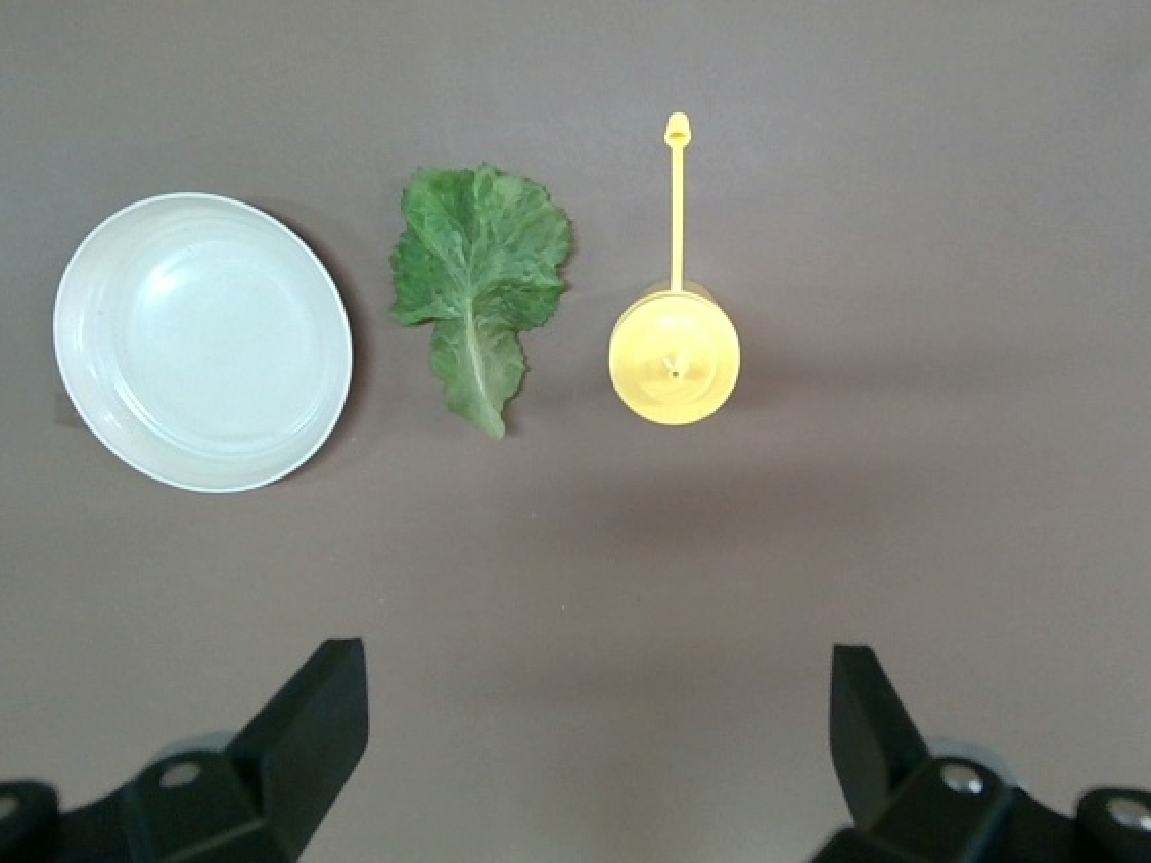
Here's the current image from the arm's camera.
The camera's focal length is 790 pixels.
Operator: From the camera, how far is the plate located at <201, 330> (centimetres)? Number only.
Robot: 53.3
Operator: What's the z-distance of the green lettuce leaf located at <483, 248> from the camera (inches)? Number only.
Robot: 20.1
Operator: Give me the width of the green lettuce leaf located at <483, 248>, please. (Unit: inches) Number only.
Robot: 4.3
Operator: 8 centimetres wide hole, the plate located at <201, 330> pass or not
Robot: nope
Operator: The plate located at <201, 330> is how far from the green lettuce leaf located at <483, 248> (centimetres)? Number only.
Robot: 20.5
